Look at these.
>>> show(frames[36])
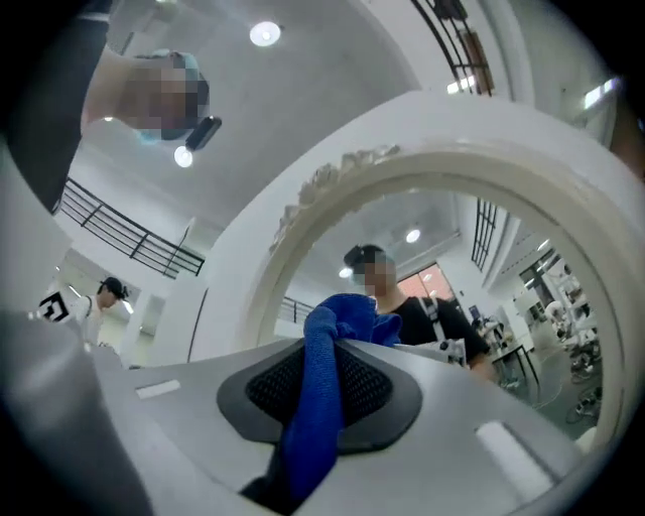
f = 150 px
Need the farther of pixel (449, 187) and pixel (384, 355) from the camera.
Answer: Pixel (449, 187).
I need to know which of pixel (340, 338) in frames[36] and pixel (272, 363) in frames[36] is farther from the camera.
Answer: Pixel (340, 338) in frames[36].
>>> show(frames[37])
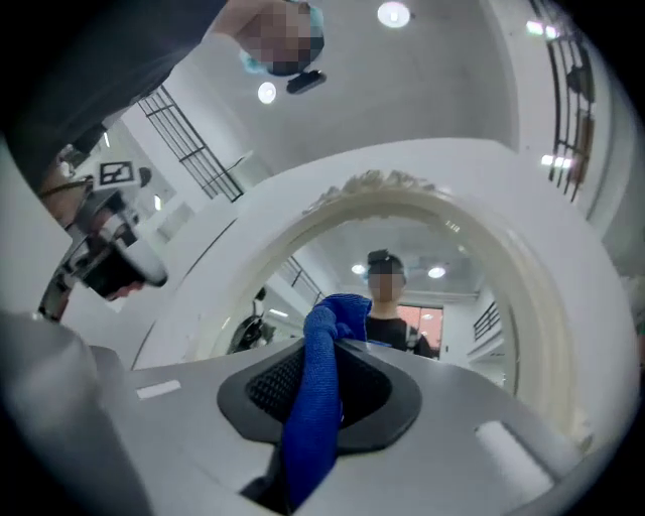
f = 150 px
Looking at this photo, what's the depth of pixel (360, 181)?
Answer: 33.3 centimeters.
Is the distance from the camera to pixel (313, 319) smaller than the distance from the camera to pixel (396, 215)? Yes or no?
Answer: Yes.
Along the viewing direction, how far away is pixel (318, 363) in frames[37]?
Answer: 8.0 centimeters.
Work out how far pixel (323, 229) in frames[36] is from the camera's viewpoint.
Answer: 31.8 centimeters.
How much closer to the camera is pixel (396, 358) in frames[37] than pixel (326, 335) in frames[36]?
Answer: 2.7 centimeters.
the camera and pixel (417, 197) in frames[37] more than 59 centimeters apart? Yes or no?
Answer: No.
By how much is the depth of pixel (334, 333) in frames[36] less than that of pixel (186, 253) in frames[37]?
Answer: 78.5 centimeters.
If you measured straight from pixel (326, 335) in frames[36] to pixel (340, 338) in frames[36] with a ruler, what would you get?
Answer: 1.2 centimeters.
